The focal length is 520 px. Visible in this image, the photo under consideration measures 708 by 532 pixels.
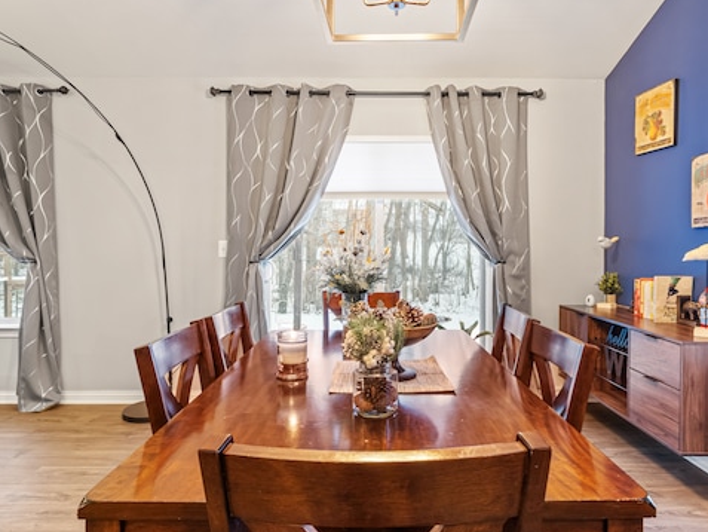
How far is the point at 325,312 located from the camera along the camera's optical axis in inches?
106

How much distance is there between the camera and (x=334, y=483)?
62 cm

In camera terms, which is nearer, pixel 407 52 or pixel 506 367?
pixel 506 367

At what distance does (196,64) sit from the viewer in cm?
363

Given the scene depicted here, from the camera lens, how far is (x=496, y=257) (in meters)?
3.64

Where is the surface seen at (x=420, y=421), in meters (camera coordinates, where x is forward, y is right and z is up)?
(1.24, 0.16, -0.37)

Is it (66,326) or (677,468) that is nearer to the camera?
(677,468)

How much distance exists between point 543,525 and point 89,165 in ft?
12.8

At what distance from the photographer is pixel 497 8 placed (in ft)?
10.2

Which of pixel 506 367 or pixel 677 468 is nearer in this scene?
pixel 506 367

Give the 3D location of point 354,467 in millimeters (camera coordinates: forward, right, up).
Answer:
(614, 1, -236)

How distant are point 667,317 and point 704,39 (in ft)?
4.91

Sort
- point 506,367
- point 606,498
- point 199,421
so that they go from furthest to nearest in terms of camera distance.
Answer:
point 506,367, point 199,421, point 606,498

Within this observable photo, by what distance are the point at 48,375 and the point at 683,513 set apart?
13.0 feet

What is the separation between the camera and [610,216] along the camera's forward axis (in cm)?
367

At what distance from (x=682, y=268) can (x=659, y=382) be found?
808 millimetres

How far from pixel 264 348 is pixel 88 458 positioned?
1.52 metres

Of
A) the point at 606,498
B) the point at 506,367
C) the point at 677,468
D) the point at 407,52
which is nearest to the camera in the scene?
the point at 606,498

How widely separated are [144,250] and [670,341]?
11.1 ft

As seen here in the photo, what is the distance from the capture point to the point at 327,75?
12.1 ft

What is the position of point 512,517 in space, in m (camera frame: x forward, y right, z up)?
(0.65, 0.20, -0.31)

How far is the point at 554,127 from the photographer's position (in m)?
3.73

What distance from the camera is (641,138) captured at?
3212 millimetres
